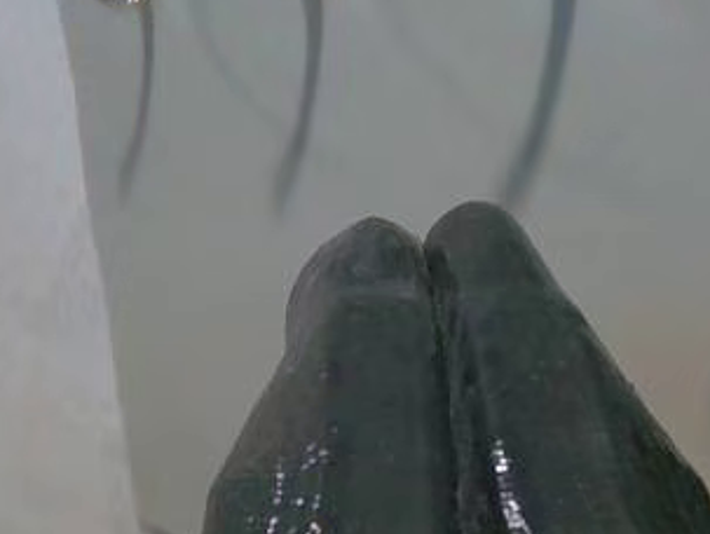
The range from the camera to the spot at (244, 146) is 24.5 centimetres.
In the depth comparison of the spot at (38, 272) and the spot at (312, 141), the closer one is the spot at (312, 141).
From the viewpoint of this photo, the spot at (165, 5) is 25.4 centimetres away.
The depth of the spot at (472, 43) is 18.9 centimetres.
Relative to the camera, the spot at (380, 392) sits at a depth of 6.7 centimetres.
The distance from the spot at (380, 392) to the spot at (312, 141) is 16.6 centimetres.
